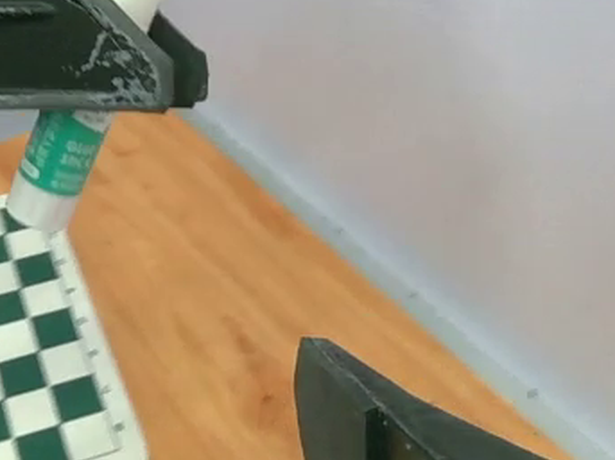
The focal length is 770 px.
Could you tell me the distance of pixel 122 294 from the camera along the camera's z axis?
66.8 cm

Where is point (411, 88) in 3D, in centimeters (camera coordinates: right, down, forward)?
(7.7, -11.0, 63.2)

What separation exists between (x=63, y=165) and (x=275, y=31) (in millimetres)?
562

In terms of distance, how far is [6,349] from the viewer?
606 mm

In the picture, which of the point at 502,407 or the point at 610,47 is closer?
the point at 610,47

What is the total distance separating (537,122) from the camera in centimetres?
56.2

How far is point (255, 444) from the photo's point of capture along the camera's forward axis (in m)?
0.58

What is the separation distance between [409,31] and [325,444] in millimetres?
526

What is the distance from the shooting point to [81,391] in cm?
59.0

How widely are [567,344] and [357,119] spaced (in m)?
0.25

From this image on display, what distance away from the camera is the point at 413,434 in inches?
3.73

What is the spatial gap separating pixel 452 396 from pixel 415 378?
0.102ft

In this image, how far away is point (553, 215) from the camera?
1.910ft

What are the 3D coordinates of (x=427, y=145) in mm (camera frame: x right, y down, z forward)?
(91, -66, 645)

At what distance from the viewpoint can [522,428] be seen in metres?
0.63

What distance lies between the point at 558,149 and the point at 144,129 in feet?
1.48

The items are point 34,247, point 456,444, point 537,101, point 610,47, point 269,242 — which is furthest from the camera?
point 269,242

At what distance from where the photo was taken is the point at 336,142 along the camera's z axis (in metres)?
0.73

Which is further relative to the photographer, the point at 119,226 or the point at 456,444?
the point at 119,226

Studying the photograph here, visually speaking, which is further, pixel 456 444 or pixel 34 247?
pixel 34 247

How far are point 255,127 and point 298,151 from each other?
6.7 cm

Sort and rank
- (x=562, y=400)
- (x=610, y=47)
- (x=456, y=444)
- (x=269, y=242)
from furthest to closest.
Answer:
(x=269, y=242)
(x=562, y=400)
(x=610, y=47)
(x=456, y=444)

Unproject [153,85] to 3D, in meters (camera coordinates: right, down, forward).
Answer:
(-0.037, -0.035, 0.181)
